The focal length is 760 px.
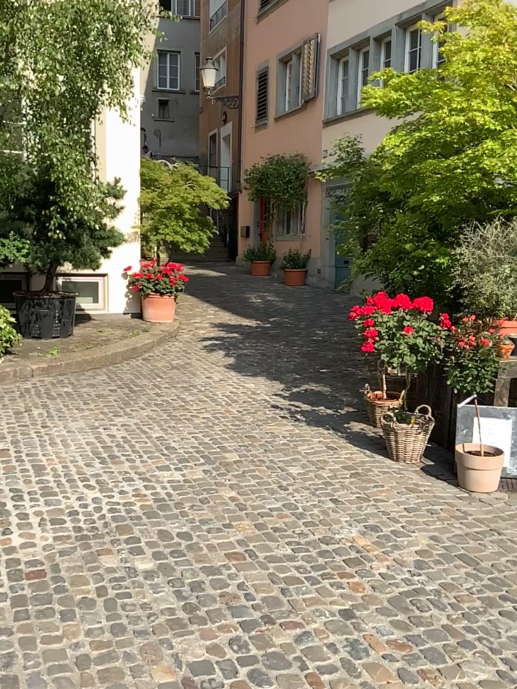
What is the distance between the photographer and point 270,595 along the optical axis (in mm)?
3149

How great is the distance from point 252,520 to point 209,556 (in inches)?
20.0

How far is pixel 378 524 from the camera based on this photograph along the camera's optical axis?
3.99m

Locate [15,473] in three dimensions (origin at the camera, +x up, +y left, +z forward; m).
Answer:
(-0.77, 1.43, 4.47)

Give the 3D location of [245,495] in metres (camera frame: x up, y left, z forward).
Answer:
(-0.86, 0.08, 4.33)

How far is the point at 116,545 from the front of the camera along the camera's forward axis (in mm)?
3547

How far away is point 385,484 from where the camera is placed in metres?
4.67

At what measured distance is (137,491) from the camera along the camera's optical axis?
4287mm

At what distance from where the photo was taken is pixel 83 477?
14.7ft

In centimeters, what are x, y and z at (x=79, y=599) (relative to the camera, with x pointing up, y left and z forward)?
(-102, 71, 301)

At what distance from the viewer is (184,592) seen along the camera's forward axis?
313 centimetres

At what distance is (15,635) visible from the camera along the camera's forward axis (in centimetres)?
273

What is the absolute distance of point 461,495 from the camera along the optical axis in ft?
14.8
